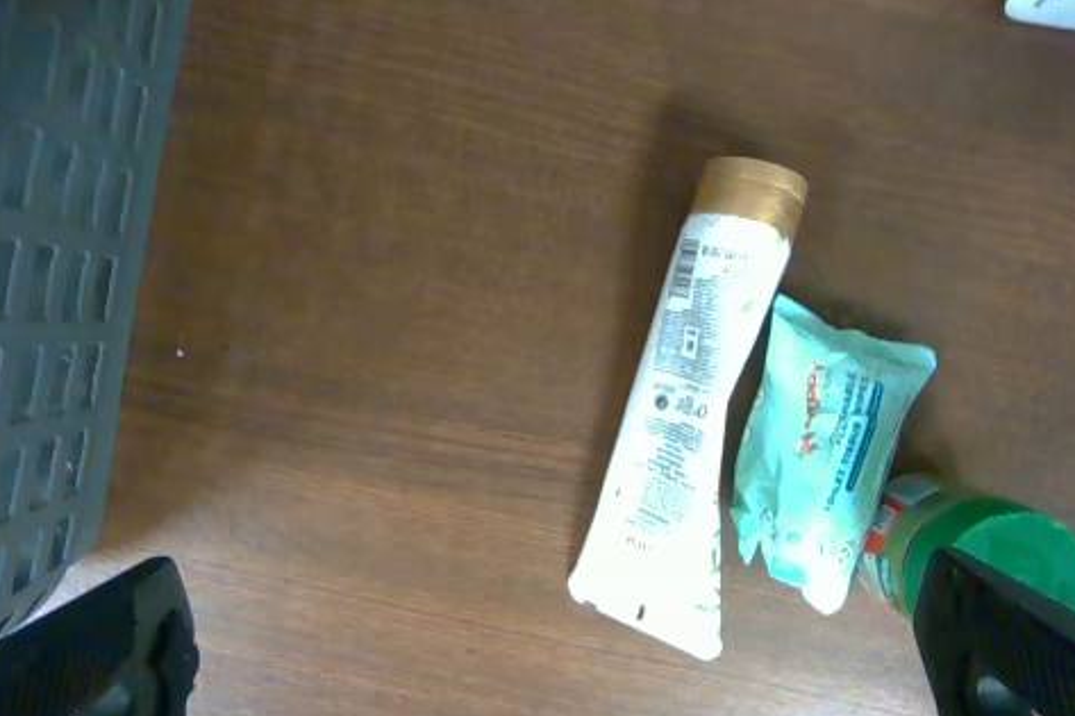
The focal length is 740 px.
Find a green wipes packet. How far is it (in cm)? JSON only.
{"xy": [846, 378], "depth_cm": 32.0}
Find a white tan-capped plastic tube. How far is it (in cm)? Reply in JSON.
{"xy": [644, 578], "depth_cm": 32.6}
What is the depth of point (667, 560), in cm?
32.1
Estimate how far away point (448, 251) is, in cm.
35.5
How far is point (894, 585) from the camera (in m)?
0.309
